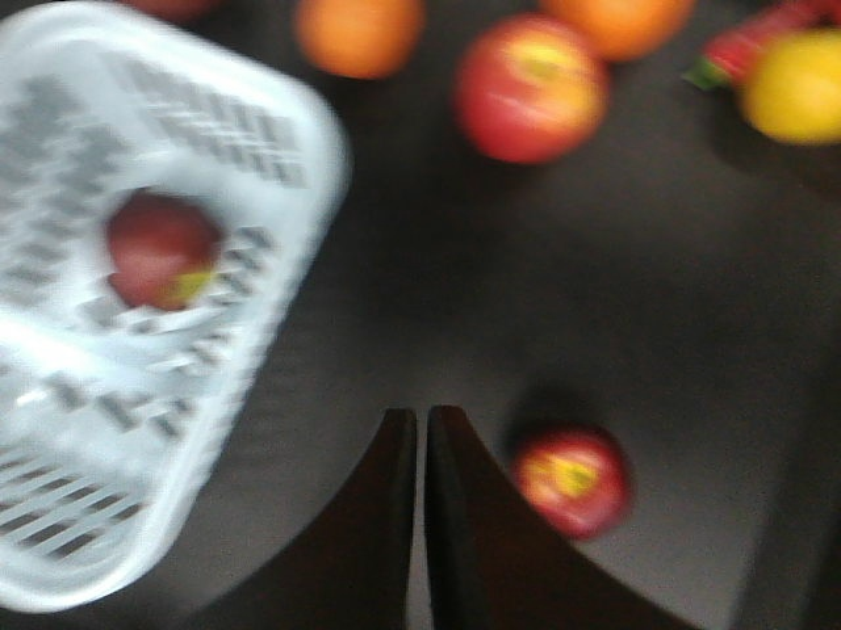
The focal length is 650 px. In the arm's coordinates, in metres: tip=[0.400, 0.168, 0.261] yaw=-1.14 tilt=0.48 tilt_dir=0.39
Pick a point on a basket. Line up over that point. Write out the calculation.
Basket: at (283, 146)
Spot straight below the gripper: (401, 390)
Error right in the picture ≈ -0.070 m
Error up in the picture ≈ 0.137 m
Picture right, in the arm's axes = (cos(yaw), sin(yaw)) = (cos(-1.14), sin(-1.14)) = (0.418, -0.909)
Picture up, in the arm's axes = (-sin(yaw), cos(yaw)) = (0.909, 0.418)
Move = error right × picture right + error up × picture up = -0.070 × (0.418, -0.909) + 0.137 × (0.909, 0.418) = (0.095, 0.121) m
New position = tip + move = (0.400, 0.168) + (0.095, 0.121) = (0.495, 0.289) m
Distance to move = √(0.095² + 0.121²) = 0.154 m
Lined up before moving (within 0.02 m)? 0.154 ≥ 0.02, so no
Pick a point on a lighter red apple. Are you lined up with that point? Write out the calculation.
Lighter red apple: at (528, 85)
Spot straight below the gripper: (401, 390)
Error right in the picture ≈ 0.068 m
Error up in the picture ≈ 0.177 m
Picture right, in the arm's axes = (cos(yaw), sin(yaw)) = (cos(-1.14), sin(-1.14)) = (0.418, -0.909)
Picture up, in the arm's axes = (-sin(yaw), cos(yaw)) = (0.909, 0.418)
Move = error right × picture right + error up × picture up = 0.068 × (0.418, -0.909) + 0.177 × (0.909, 0.418) = (0.189, 0.012) m
New position = tip + move = (0.400, 0.168) + (0.189, 0.012) = (0.589, 0.180) m
Distance to move = √(0.189² + 0.012²) = 0.189 m
Lined up (within 0.02 m)? 0.189 ≥ 0.02, so no
